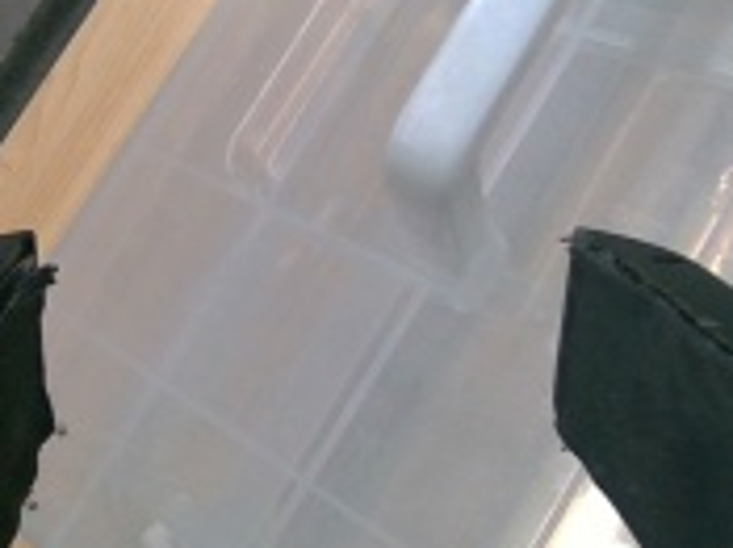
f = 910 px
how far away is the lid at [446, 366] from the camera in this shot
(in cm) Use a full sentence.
The lid at [446, 366] has a depth from the camera of 36.6 centimeters.

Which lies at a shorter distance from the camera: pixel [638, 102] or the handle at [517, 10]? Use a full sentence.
From the camera's viewpoint, the closer of pixel [638, 102] and the handle at [517, 10] is the handle at [517, 10].

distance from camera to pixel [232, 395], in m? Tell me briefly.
From the lens, pixel [232, 395] is about 0.393 meters away.

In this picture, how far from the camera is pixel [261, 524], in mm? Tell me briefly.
In camera coordinates, pixel [261, 524] has a depth of 367 millimeters.

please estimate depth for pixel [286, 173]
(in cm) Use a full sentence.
The estimated depth of pixel [286, 173] from the camera is 42.0 centimeters.

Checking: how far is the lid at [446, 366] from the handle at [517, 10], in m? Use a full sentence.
The distance of the lid at [446, 366] from the handle at [517, 10] is about 0.234 meters.

